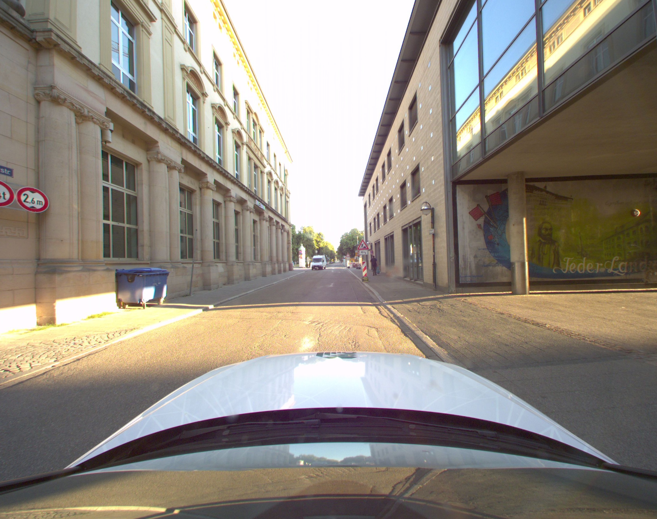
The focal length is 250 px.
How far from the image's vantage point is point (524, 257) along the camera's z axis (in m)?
8.42

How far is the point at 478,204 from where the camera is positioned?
9233 millimetres

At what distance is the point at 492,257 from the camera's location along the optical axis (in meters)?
9.23

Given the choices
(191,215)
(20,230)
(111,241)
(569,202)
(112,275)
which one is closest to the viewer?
(20,230)

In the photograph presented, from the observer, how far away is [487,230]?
9.25m

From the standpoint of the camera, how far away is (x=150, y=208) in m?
9.96

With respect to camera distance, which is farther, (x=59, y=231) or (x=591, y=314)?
(x=59, y=231)

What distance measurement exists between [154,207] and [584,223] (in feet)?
54.7

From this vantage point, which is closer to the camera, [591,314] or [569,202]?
[591,314]

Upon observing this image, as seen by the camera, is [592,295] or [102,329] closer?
[102,329]

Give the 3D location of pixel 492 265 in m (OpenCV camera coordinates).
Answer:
(5.97, 0.27, 9.21)

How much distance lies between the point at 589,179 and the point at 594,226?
1.76m

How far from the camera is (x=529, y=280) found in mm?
9207

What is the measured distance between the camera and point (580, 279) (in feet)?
30.0

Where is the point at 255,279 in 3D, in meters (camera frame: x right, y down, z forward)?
(-6.53, 1.75, 20.77)

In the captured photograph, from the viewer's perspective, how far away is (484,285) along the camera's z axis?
918 centimetres

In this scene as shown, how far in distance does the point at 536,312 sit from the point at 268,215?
2361 cm

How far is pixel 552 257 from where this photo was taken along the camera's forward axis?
9.19 meters

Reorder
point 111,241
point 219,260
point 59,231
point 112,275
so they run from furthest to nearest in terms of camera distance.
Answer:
point 219,260 > point 111,241 > point 112,275 > point 59,231

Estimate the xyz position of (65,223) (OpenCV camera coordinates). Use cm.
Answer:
(-702, -88, 644)

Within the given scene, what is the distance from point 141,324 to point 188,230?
8.21 m

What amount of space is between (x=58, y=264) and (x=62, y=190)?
191 centimetres

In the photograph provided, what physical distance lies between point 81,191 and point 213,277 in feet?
24.5
